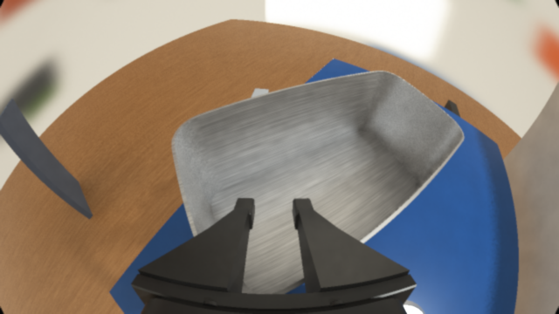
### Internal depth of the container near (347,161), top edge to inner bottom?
0.130 meters

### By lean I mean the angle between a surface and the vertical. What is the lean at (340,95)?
0 degrees

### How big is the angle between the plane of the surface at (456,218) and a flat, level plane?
0 degrees

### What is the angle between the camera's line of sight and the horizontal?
51 degrees

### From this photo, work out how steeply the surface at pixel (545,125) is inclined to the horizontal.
90 degrees

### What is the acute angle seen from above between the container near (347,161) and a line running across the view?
29 degrees

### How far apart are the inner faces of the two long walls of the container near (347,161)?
0.155 meters

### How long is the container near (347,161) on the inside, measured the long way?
0.313 meters

